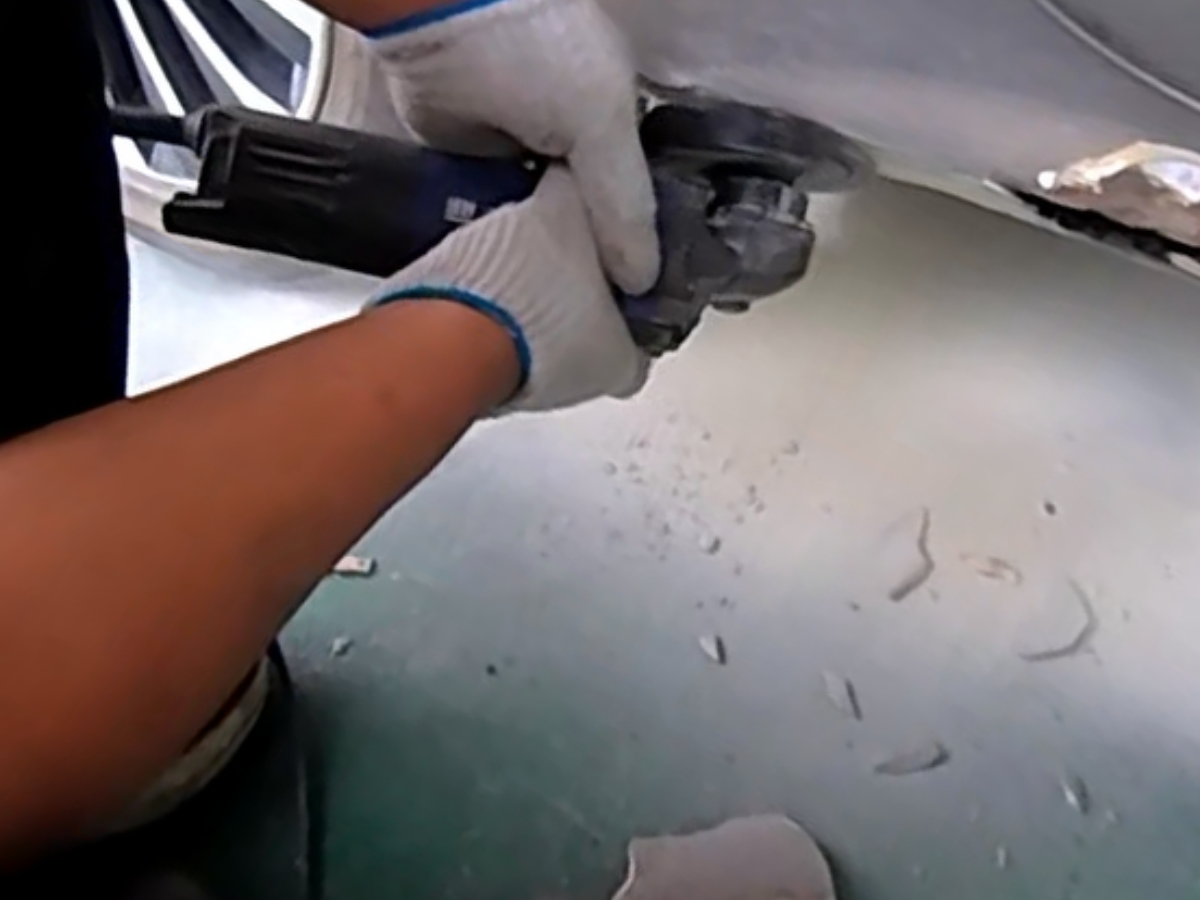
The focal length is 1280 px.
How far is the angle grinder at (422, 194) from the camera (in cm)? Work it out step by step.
Endpoints: (165, 233), (813, 228)
Real size ~ 27.3 cm
Size in pixels = sqrt((813 - 165)**2 + (233 - 228)**2) = 648 px
Depth = focal length * real size / size in pixels = 1280 * 27.3 / 648 = 53.9 cm
